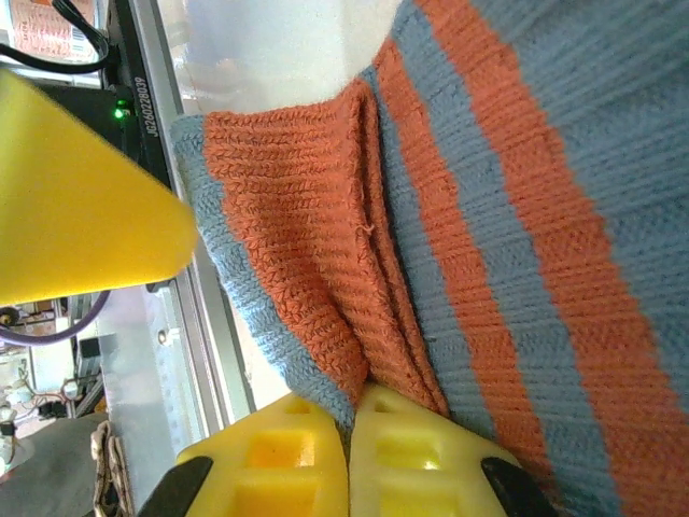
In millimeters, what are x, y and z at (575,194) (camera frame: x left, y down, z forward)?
(-34, -9, 61)

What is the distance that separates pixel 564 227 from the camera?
0.207 ft

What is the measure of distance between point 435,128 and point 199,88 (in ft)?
0.50

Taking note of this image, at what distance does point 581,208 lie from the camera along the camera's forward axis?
0.06m

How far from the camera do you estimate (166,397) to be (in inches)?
12.24

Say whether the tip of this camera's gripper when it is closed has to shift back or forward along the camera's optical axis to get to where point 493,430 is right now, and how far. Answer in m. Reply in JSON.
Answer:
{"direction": "back", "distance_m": 0.019}

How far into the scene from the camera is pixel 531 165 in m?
0.07

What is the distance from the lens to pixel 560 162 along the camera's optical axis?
6.3cm

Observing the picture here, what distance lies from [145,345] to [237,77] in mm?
274

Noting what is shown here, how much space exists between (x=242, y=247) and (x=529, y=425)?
0.06 metres

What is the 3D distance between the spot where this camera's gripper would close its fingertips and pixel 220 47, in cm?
14.9

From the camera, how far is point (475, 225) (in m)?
0.07

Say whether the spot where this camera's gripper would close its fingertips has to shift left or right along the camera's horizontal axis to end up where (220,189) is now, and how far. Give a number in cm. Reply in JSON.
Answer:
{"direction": "left", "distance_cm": 2.7}

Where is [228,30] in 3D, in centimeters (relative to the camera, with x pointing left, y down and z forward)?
(4.4, -8.7, 16.1)

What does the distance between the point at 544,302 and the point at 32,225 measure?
0.258 feet

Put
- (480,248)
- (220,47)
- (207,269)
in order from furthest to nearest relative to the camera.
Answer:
(207,269)
(220,47)
(480,248)

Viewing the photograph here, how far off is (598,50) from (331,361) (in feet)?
0.22

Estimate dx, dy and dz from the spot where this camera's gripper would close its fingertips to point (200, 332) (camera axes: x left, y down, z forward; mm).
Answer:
(78, 6, 135)

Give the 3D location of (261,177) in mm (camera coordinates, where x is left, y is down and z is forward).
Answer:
(17, -17, 89)

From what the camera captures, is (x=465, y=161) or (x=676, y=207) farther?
(x=465, y=161)

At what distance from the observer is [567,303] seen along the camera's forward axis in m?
0.06

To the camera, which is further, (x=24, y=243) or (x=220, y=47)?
(x=220, y=47)

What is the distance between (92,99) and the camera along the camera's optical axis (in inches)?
9.86

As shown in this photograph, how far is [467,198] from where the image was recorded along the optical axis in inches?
2.96

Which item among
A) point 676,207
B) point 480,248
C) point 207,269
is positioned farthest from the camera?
point 207,269

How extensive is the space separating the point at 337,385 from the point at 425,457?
0.068ft
